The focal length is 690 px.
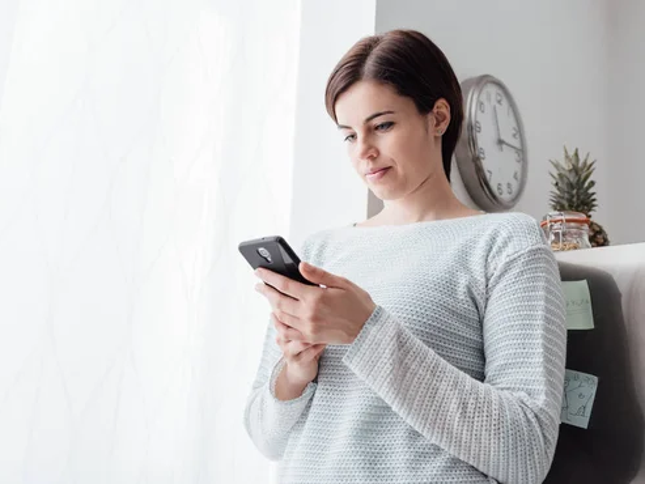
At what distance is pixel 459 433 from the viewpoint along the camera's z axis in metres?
0.81

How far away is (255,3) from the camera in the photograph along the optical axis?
1404 mm

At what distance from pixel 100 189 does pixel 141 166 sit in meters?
0.09

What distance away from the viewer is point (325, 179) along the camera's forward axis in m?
1.46

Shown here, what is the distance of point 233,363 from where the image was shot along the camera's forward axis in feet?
4.24

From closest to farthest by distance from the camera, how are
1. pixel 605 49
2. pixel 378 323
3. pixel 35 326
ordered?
1. pixel 378 323
2. pixel 35 326
3. pixel 605 49

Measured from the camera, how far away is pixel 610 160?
2434 mm

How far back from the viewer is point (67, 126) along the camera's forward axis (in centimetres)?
106

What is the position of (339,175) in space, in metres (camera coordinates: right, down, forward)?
(0.04, -0.14, 1.44)

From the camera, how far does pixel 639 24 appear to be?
2476 millimetres

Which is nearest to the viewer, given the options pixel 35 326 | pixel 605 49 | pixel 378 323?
pixel 378 323

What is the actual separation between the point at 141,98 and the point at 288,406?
1.89ft

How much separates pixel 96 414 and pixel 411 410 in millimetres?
497

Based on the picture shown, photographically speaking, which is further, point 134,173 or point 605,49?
point 605,49

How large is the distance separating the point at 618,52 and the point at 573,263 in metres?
1.66

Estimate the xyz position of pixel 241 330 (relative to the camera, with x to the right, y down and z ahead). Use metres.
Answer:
(-0.15, 0.17, 1.32)

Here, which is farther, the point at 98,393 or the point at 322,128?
the point at 322,128

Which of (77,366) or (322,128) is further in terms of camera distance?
(322,128)

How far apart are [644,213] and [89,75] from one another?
191cm

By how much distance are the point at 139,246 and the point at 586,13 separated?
6.48 ft

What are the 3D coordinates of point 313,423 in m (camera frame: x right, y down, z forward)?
(-0.01, 0.25, 0.95)

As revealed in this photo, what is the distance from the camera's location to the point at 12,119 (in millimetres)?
1004

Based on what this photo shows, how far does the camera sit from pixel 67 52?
107 centimetres
